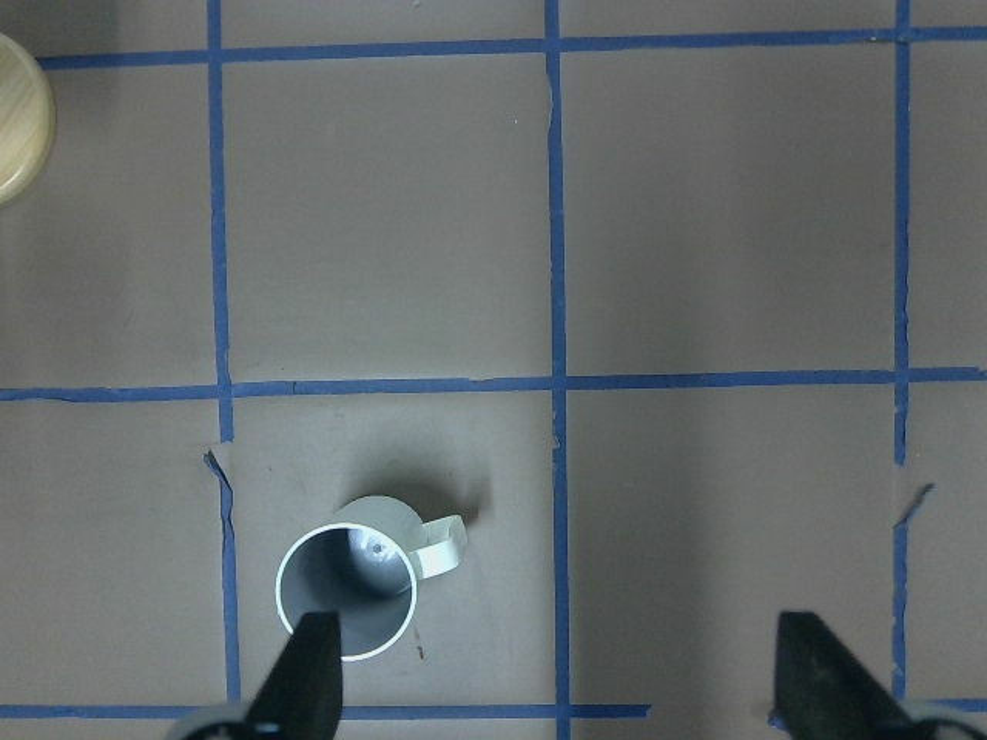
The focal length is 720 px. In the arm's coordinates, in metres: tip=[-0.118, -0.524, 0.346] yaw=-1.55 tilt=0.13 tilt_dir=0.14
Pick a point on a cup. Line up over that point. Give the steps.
Cup: pixel (358, 566)
Spot straight below the gripper: (528, 460)
Offset right in the image: about -0.125 m
Offset up in the image: about -0.074 m
Image right, in the arm's axes = (cos(yaw), sin(yaw)) = (cos(-1.55), sin(-1.55)) = (0.021, -1.000)
Image up, in the arm's axes = (-sin(yaw), cos(yaw)) = (1.000, 0.021)
Move = offset right * image right + offset up * image up = -0.125 * (0.021, -1.000) + (-0.074) * (1.000, 0.021) = (-0.077, 0.123) m
New position = tip + move = (-0.118, -0.524) + (-0.077, 0.123) = (-0.195, -0.401) m
Distance to move = sqrt((-0.077)^2 + 0.123^2) = 0.145 m
Lined up to begin with (within 0.02 m)? 0.145 >= 0.02, so no
